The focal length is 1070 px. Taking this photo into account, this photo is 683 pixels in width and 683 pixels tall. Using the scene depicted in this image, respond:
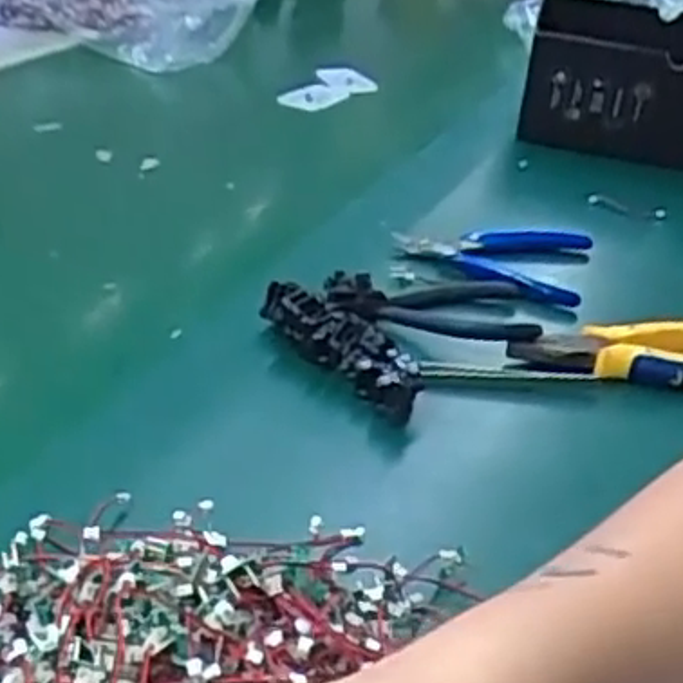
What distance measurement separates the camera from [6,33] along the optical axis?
1.09 meters

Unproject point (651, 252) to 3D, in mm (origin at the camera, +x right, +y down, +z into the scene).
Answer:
(219, -63, 760)

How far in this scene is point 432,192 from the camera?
0.94m

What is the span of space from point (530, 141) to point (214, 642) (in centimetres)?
68.0

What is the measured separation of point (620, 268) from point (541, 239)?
6.7 centimetres

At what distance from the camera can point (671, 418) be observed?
0.57 meters

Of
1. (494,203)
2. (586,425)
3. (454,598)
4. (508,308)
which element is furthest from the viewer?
(494,203)

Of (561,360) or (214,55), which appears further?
(214,55)

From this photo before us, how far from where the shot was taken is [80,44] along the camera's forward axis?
3.497 feet

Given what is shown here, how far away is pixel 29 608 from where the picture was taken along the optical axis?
35.7 cm

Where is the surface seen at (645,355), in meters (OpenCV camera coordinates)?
(0.162, 0.007, 0.570)

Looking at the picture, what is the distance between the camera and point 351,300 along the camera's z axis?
59.0 cm

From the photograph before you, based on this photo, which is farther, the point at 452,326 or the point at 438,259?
the point at 438,259

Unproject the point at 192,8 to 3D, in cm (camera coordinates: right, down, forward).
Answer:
(-15.1, -33.8, 111.0)

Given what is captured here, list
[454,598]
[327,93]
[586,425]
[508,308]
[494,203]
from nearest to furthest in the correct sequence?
[454,598], [586,425], [508,308], [494,203], [327,93]

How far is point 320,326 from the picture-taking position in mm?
548

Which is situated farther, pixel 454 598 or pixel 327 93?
pixel 327 93

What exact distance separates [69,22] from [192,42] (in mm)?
130

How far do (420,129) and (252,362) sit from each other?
0.59 meters

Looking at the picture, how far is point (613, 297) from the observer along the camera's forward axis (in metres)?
0.73

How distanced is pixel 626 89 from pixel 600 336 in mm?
363

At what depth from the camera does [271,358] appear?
56.7cm

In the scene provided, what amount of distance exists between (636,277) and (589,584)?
0.50 m
